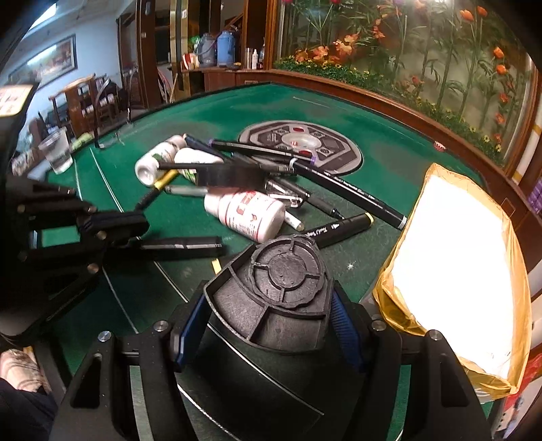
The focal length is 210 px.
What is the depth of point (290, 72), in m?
1.17
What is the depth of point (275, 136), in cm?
31.0
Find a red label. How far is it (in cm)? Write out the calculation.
Pixel: (251, 214)
Endpoints: (237, 231), (257, 192)
Size in pixels = sqrt((257 - 237)^2 + (231 - 192)^2) = 44 px
Real size ≈ 3.3 cm
Distance = focal length * real size / size in pixels = 210 * 3.3 / 44 = 15.8 cm
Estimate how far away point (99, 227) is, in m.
0.11
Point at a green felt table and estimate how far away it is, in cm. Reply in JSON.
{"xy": [190, 109], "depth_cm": 42.4}
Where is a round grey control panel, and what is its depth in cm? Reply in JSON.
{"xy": [301, 144], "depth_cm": 29.4}
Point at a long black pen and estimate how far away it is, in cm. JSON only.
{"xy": [352, 193], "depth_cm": 20.5}
